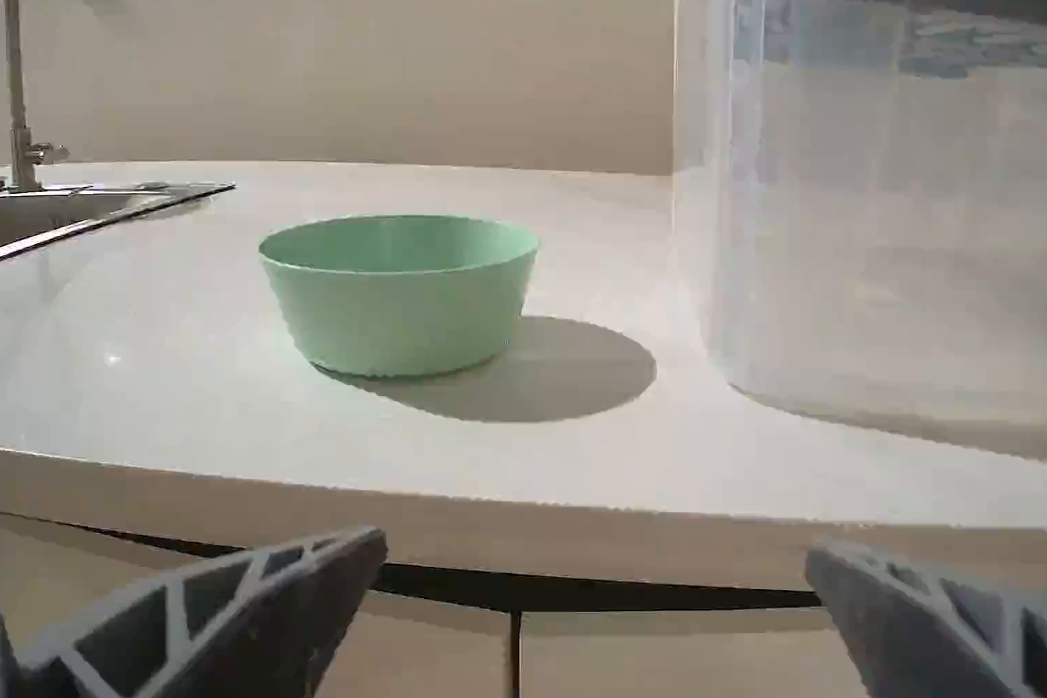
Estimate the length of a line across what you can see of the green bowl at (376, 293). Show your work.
Physical size ≈ 9.8 cm
Opposite edges: (275, 295), (524, 295)
Size in the image = 524 - 275 = 249 px
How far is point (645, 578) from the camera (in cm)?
19.2
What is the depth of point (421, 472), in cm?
20.3
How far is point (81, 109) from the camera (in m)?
1.14
